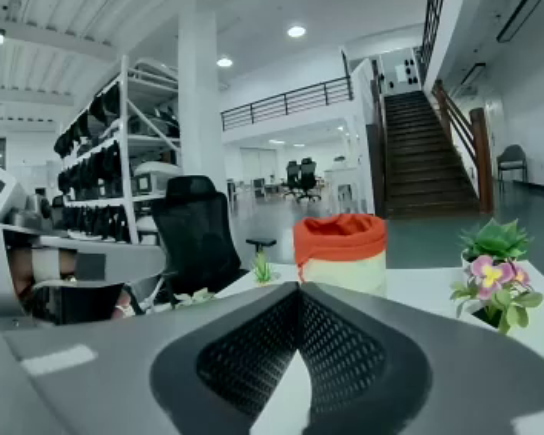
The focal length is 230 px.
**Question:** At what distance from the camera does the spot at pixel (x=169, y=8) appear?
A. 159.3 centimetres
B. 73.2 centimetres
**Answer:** A

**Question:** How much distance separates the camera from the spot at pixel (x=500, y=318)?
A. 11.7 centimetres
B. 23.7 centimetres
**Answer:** B

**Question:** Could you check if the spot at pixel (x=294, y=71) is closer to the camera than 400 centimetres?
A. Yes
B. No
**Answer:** B

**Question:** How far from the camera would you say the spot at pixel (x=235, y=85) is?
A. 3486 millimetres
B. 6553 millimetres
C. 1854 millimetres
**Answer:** B

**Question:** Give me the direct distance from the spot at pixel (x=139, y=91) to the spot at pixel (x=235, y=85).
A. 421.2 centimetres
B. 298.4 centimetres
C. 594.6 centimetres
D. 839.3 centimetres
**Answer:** C

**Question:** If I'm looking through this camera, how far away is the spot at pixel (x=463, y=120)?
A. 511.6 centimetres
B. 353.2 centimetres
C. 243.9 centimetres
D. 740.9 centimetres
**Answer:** C

